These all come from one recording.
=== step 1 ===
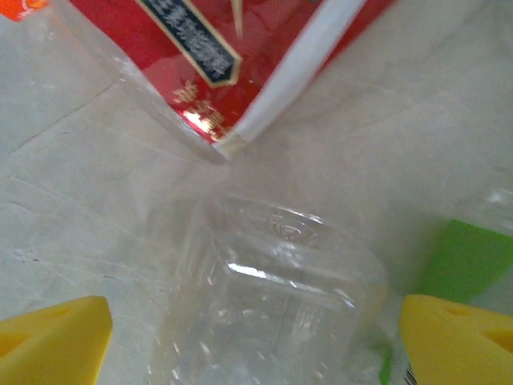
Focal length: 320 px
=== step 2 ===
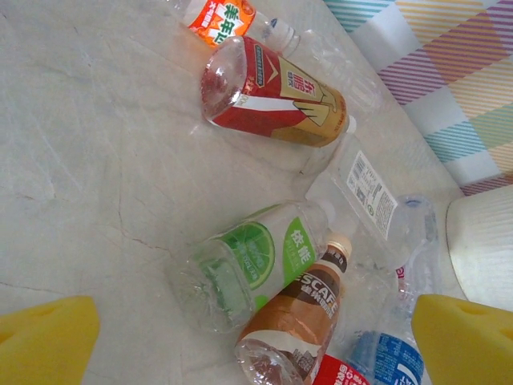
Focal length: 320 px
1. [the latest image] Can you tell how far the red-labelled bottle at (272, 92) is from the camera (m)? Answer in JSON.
{"value_m": 0.252}
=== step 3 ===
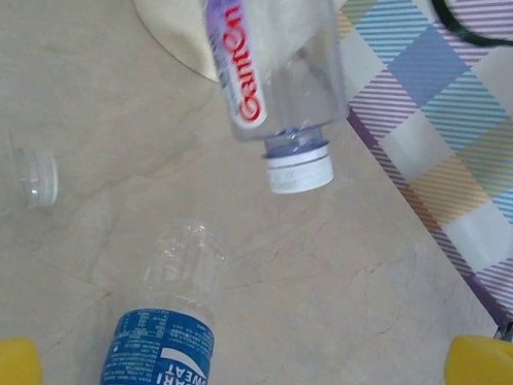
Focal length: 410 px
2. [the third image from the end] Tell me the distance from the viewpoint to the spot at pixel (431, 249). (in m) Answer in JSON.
{"value_m": 0.135}
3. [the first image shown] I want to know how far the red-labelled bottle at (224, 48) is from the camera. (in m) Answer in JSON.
{"value_m": 0.062}
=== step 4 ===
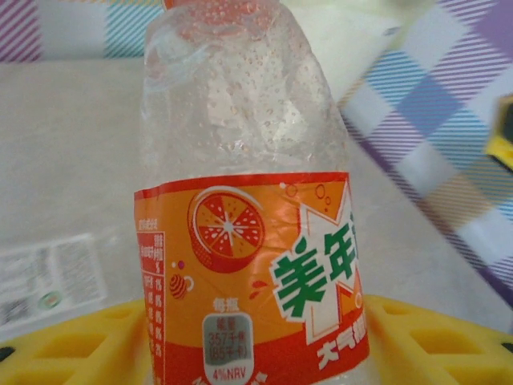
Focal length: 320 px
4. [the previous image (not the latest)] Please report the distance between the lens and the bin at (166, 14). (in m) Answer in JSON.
{"value_m": 0.447}
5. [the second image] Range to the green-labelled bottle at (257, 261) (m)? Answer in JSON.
{"value_m": 0.210}
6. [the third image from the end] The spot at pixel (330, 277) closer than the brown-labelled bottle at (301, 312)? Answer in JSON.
{"value": false}
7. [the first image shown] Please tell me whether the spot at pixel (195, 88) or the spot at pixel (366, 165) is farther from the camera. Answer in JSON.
{"value": "spot at pixel (366, 165)"}
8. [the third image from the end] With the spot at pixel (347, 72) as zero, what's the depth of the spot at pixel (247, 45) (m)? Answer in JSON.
{"value_m": -0.106}
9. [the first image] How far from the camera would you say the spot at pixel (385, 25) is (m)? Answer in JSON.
{"value_m": 0.123}
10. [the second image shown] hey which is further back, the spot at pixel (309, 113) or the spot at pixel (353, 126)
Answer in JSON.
{"value": "spot at pixel (353, 126)"}
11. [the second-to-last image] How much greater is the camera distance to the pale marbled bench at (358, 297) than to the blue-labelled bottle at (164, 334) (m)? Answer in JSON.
{"value_m": 0.213}
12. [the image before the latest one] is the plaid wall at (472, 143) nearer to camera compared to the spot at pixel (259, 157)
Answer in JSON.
{"value": false}
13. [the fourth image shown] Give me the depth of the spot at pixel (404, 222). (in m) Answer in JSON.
{"value_m": 0.558}
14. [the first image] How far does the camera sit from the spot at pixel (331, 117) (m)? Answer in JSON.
{"value_m": 0.128}
